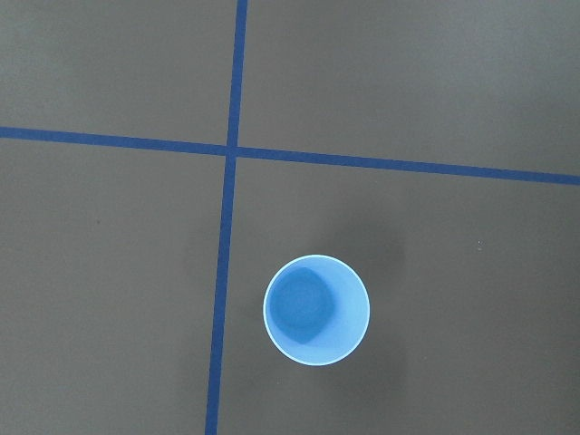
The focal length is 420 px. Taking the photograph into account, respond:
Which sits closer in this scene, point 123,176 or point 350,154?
point 123,176

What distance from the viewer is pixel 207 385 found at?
0.369 m

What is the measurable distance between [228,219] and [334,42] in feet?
0.690

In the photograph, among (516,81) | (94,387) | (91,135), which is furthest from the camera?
(516,81)

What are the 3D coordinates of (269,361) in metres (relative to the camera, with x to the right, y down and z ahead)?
(-0.018, 0.128, 0.379)

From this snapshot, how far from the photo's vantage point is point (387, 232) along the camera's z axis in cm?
40.6

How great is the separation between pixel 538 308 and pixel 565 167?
150 millimetres

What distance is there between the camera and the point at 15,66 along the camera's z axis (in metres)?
0.388

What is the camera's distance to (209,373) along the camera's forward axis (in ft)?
1.217

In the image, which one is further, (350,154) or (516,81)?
(516,81)

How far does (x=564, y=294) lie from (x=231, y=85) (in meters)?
0.388

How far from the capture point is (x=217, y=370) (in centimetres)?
37.2

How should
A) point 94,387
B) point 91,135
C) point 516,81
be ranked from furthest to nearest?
point 516,81 → point 91,135 → point 94,387

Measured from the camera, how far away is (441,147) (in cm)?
42.4

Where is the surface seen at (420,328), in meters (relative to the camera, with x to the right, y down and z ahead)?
(0.123, 0.103, 0.397)

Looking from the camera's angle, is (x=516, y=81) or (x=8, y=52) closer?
(x=8, y=52)

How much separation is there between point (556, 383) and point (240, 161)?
373 mm

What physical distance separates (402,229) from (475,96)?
0.163 m

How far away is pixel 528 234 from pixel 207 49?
1.209 ft

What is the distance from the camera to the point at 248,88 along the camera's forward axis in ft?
1.346

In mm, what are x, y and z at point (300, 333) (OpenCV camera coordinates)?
(9, 102, 377)

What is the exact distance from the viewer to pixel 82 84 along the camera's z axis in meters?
0.393

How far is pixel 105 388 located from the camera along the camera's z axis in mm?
360
